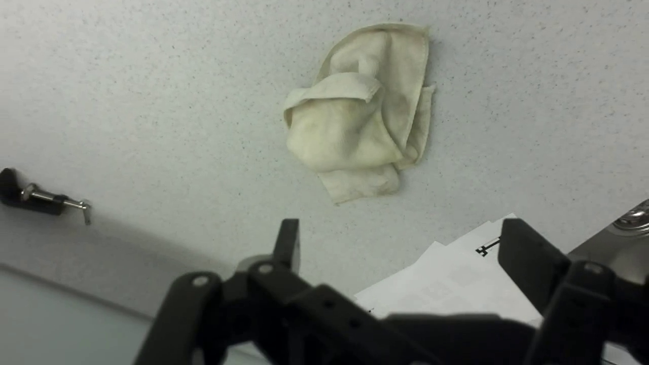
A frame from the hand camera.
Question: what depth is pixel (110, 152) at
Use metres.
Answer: Its depth is about 0.488 metres.

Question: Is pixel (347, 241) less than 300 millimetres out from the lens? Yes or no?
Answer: No.

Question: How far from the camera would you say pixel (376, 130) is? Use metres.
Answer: It's about 0.365 metres away.

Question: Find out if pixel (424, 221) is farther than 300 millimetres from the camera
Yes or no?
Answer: Yes.

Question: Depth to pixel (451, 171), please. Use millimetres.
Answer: About 439 millimetres from the camera.

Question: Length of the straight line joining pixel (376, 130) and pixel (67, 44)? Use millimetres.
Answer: ~345 millimetres

